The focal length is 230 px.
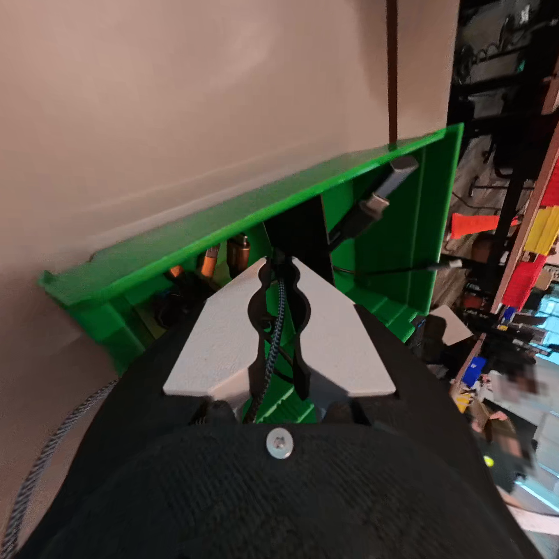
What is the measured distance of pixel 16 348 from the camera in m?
0.138

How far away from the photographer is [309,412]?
0.758 feet

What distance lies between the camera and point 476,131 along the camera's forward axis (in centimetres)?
172.8

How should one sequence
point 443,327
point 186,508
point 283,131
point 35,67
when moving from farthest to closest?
point 443,327
point 283,131
point 35,67
point 186,508

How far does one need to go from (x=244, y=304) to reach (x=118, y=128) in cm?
13.3

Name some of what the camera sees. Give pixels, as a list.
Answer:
- green bin (211, 224)
- braided cable (273, 341)

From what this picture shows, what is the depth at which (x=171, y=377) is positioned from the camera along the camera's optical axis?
6.7 centimetres

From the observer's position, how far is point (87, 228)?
14.1 centimetres

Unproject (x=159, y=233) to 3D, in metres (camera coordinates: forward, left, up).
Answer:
(0.132, 0.068, 0.026)

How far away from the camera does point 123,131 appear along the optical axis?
0.138 meters

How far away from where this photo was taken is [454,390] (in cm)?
243.4

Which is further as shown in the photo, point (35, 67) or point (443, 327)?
point (443, 327)

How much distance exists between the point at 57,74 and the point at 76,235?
0.079 metres

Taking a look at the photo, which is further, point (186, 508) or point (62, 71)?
point (62, 71)

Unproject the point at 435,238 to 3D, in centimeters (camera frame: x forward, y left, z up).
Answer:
(24.9, -16.6, 4.4)

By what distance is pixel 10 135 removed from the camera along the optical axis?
0.113m

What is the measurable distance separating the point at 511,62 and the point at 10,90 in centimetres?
379.5

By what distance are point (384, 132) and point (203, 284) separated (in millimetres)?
290
